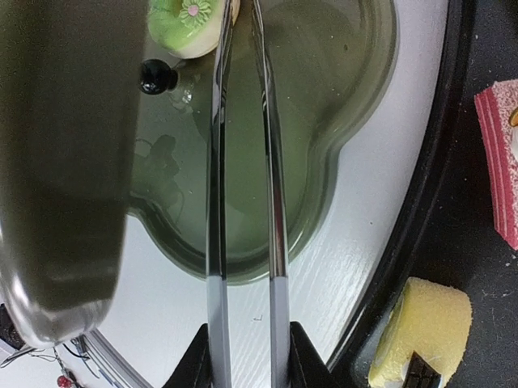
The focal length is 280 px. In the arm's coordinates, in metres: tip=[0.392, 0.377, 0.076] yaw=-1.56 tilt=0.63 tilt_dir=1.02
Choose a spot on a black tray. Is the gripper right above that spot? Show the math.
Black tray: pixel (453, 202)
Where the gripper would land: (319, 266)
Offset right in the picture ≈ 0.072 m
Offset up in the picture ≈ 0.044 m
Picture right, in the arm's axes = (cos(yaw), sin(yaw)) = (cos(-1.56), sin(-1.56)) = (0.011, -1.000)
Picture up, in the arm's axes = (-sin(yaw), cos(yaw)) = (1.000, 0.011)
Move = offset right × picture right + offset up × picture up = 0.072 × (0.011, -1.000) + 0.044 × (1.000, 0.011) = (0.045, -0.072) m
Goal = tip + move = (0.392, 0.377) + (0.045, -0.072) = (0.437, 0.305) m
Length of the move = √(0.045² + (-0.072)²) = 0.085 m
Lined up (within 0.02 m)? 0.085 ≥ 0.02, so no
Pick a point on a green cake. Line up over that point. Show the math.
Green cake: pixel (188, 20)
Where the gripper would land: (319, 266)
Offset right in the picture ≈ -0.063 m
Offset up in the picture ≈ 0.148 m
Picture right, in the arm's axes = (cos(yaw), sin(yaw)) = (cos(-1.56), sin(-1.56)) = (0.011, -1.000)
Picture up, in the arm's axes = (-sin(yaw), cos(yaw)) = (1.000, 0.011)
Move = offset right × picture right + offset up × picture up = -0.063 × (0.011, -1.000) + 0.148 × (1.000, 0.011) = (0.147, 0.065) m
Goal = tip + move = (0.392, 0.377) + (0.147, 0.065) = (0.539, 0.442) m
Length of the move = √(0.147² + 0.065²) = 0.161 m
Lined up to begin with (within 0.02 m)? 0.161 ≥ 0.02, so no
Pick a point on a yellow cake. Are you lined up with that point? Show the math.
Yellow cake: pixel (425, 327)
Where the gripper would land: (319, 266)
Offset right in the picture ≈ 0.063 m
Offset up in the picture ≈ -0.005 m
Picture right, in the arm's axes = (cos(yaw), sin(yaw)) = (cos(-1.56), sin(-1.56)) = (0.011, -1.000)
Picture up, in the arm's axes = (-sin(yaw), cos(yaw)) = (1.000, 0.011)
Move = offset right × picture right + offset up × picture up = 0.063 × (0.011, -1.000) + (-0.005) × (1.000, 0.011) = (-0.004, -0.063) m
Goal = tip + move = (0.392, 0.377) + (-0.004, -0.063) = (0.388, 0.314) m
Length of the move = √((-0.004)² + (-0.063)²) = 0.063 m
Lined up (within 0.02 m)? 0.063 ≥ 0.02, so no
